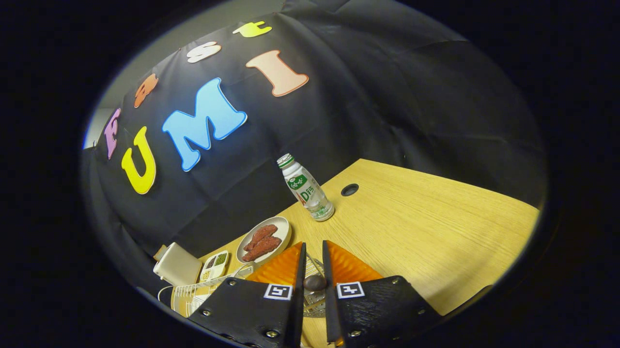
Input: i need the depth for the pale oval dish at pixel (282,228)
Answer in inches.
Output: 16.9 in
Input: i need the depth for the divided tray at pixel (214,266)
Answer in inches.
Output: 14.8 in
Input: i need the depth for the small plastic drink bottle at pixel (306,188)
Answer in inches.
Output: 12.8 in
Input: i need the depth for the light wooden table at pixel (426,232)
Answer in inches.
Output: 7.3 in
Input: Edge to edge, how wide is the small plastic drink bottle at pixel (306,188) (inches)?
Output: 2.3 in
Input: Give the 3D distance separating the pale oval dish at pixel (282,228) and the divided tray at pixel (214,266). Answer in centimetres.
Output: 30.0 cm
